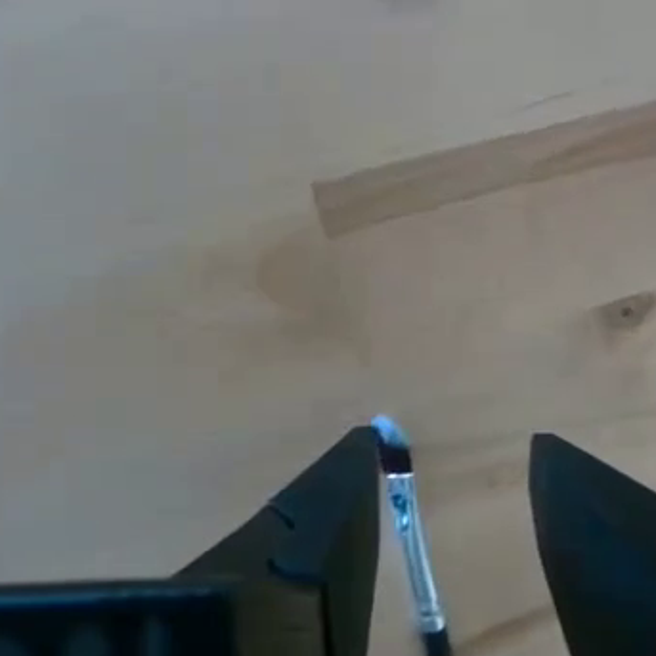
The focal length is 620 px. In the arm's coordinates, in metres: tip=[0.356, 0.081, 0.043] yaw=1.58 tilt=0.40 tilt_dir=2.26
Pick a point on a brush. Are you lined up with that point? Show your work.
Brush: pixel (425, 605)
Where the gripper would land: (408, 421)
Gap right in the image ≈ 0.005 m
Gap up in the image ≈ -0.046 m
Image right, in the arm's axes = (cos(yaw), sin(yaw)) = (cos(1.58), sin(1.58)) = (-0.009, 1.000)
Image up, in the arm's axes = (-sin(yaw), cos(yaw)) = (-1.000, -0.009)
Move = gap right × image right + gap up × image up = 0.005 × (-0.009, 1.000) + (-0.046) × (-1.000, -0.009) = (0.046, 0.005) m
Target = tip + move = (0.356, 0.081) + (0.046, 0.005) = (0.402, 0.086) m
Length of the move = √(0.046² + 0.005²) = 0.046 m
Lined up (within 0.02 m)? 0.046 ≥ 0.02, so no
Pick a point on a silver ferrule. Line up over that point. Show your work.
Silver ferrule: pixel (398, 481)
Where the gripper would land: (408, 421)
Gap right in the image ≈ -0.002 m
Gap up in the image ≈ -0.014 m
Image right, in the arm's axes = (cos(yaw), sin(yaw)) = (cos(1.58), sin(1.58)) = (-0.009, 1.000)
Image up, in the arm's axes = (-sin(yaw), cos(yaw)) = (-1.000, -0.009)
Move = gap right × image right + gap up × image up = -0.002 × (-0.009, 1.000) + (-0.014) × (-1.000, -0.009) = (0.014, -0.002) m
Target = tip + move = (0.356, 0.081) + (0.014, -0.002) = (0.370, 0.079) m
Length of the move = √(0.014² + (-0.002)²) = 0.014 m
Lined up to begin with (within 0.02 m)? 0.014 < 0.02, so yes
